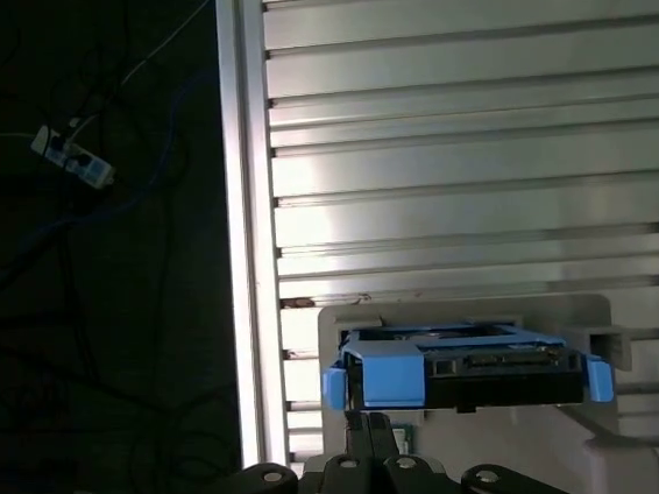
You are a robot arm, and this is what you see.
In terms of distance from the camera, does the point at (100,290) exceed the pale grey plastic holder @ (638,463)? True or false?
true
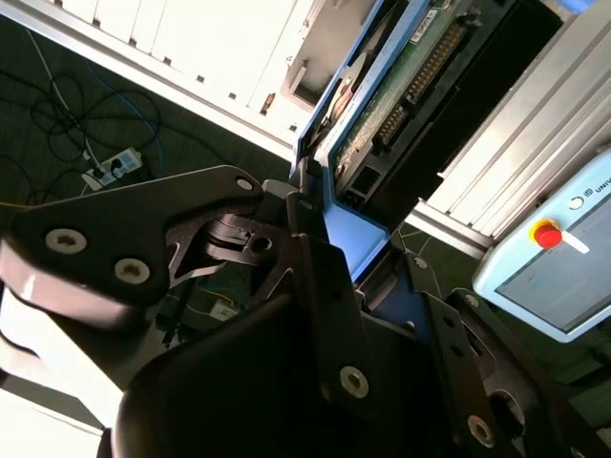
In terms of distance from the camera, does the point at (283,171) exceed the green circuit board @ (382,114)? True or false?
true
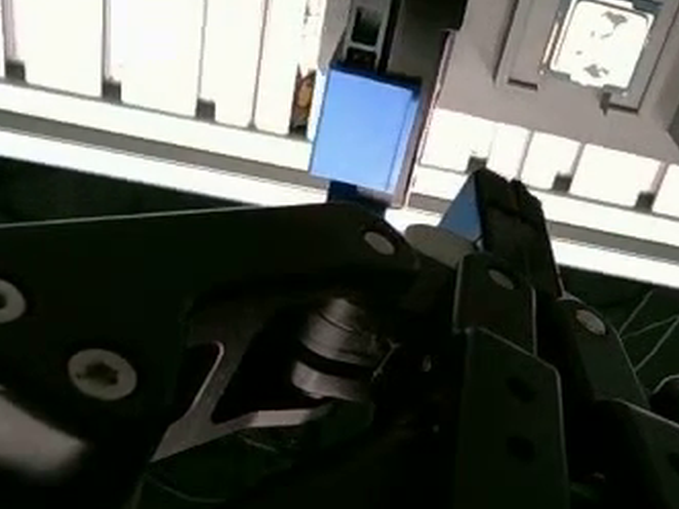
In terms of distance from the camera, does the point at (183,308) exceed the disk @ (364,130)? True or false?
false
